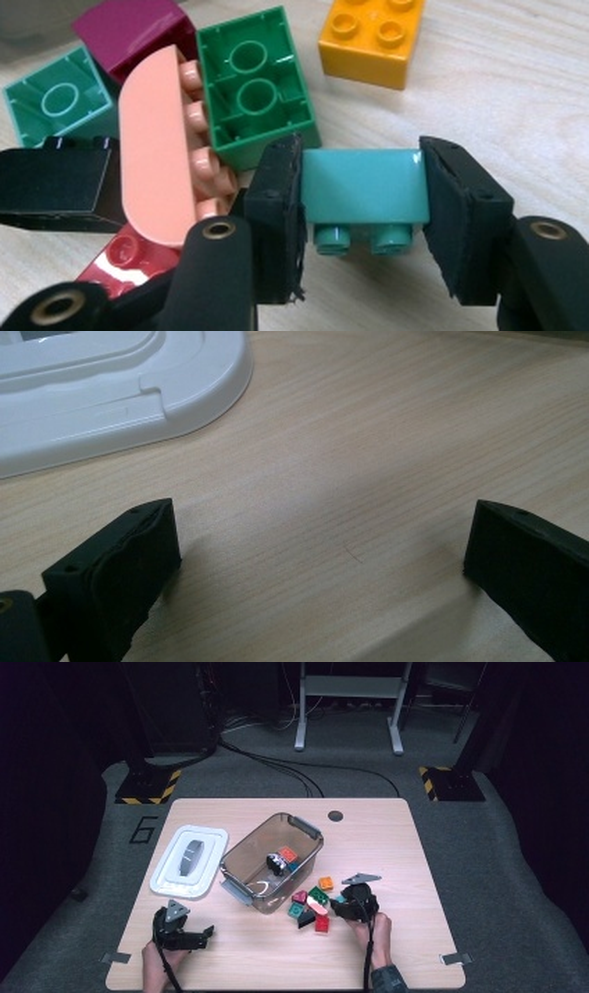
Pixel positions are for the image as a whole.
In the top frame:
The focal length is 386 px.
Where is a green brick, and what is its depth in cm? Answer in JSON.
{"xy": [255, 89], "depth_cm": 10.8}
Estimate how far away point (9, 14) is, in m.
0.166
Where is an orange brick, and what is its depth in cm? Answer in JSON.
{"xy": [374, 30], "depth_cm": 13.1}
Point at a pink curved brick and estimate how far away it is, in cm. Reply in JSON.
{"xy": [156, 149], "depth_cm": 10.7}
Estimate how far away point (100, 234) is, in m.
0.133
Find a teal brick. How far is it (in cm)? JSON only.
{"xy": [361, 182], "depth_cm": 8.9}
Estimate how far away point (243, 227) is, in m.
0.068
